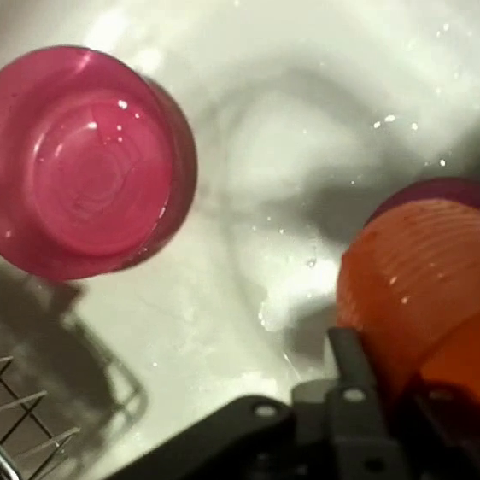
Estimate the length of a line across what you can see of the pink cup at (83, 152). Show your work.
Real size: about 12.2 cm
Edges: (12, 262), (136, 73)
Size in pixels = sqrt((136 - 12)^2 + (262 - 73)^2) = 226 px
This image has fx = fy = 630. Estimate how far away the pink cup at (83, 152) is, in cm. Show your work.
Depth = focal length * real size / size in pixels = 630 * 12.2 / 226 = 34.0 cm
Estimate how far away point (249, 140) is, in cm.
35.5
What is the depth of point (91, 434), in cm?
37.3
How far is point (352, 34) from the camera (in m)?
0.337
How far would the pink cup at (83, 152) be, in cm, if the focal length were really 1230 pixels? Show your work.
Depth = focal length * real size / size in pixels = 1230 * 12.2 / 226 = 66.4 cm
